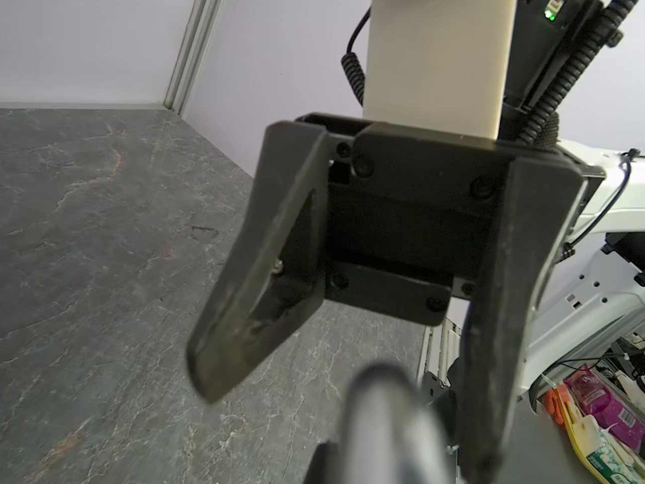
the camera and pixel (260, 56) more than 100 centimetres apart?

No

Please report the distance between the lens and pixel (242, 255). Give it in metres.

0.082 metres

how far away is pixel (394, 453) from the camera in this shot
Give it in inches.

3.2 inches

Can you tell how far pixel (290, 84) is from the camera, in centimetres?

73.6 centimetres

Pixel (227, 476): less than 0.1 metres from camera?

No

